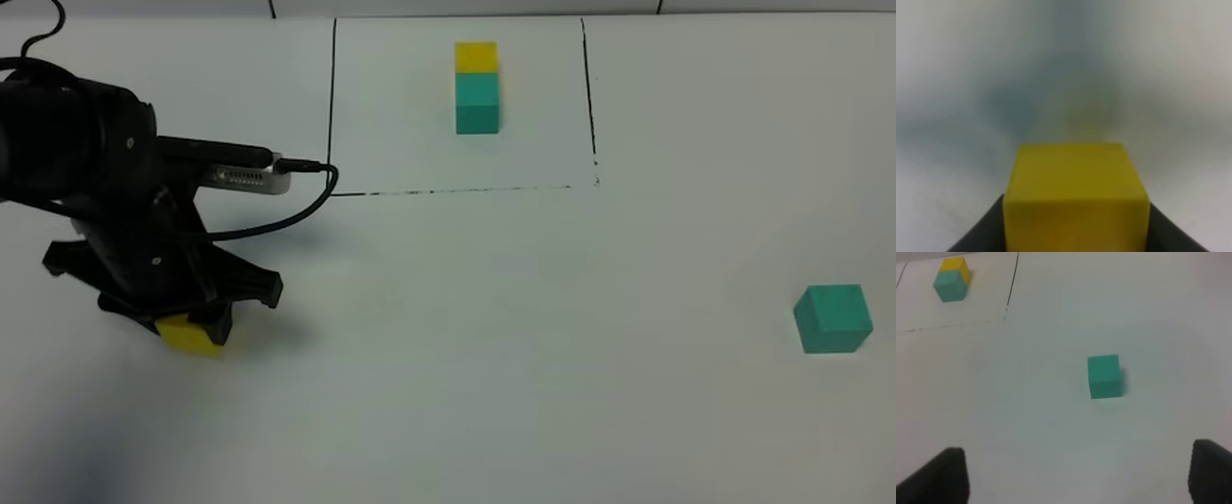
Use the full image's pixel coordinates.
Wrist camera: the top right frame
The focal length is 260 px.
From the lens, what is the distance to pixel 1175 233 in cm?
7.3

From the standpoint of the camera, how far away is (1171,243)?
70mm

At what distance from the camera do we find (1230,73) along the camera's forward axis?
0.12 meters

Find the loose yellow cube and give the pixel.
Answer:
(1075, 199)

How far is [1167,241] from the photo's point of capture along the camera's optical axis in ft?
0.23

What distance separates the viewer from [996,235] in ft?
0.25

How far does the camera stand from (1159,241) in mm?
73

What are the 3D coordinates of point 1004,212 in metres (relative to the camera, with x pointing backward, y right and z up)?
(-0.079, -0.018, -0.030)

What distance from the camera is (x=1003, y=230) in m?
0.08

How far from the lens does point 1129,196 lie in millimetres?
83

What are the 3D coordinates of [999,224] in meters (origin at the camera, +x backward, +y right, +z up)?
(-0.079, -0.019, -0.033)
